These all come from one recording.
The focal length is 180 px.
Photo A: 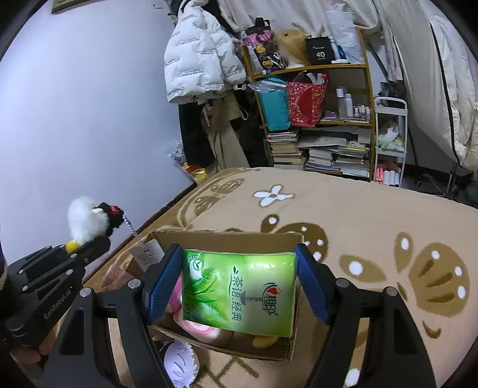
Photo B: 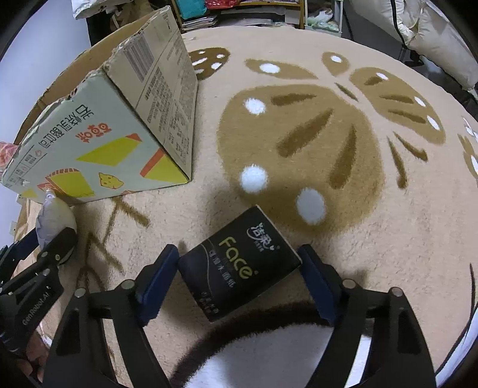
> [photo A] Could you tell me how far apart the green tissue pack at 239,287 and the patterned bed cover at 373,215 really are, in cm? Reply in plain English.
Straight-line distance, the green tissue pack at 239,287 to the patterned bed cover at 373,215: 35.9 cm.
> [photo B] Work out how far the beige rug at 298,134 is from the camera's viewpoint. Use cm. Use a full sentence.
From where the picture was taken, the beige rug at 298,134 is about 14.6 cm away.
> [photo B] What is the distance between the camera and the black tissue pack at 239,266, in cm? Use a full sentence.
The camera is separated from the black tissue pack at 239,266 by 9.7 cm.
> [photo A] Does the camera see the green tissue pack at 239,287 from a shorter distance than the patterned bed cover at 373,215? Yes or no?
Yes.
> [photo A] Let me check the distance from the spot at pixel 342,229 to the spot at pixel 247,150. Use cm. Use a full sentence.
Taking depth into account, the spot at pixel 342,229 and the spot at pixel 247,150 are 102.5 cm apart.
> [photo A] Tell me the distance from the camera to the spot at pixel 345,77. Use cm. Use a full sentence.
By my estimate, the spot at pixel 345,77 is 81.1 cm from the camera.
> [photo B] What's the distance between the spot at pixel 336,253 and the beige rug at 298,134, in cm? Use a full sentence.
The distance separating the spot at pixel 336,253 and the beige rug at 298,134 is roughly 10.1 cm.
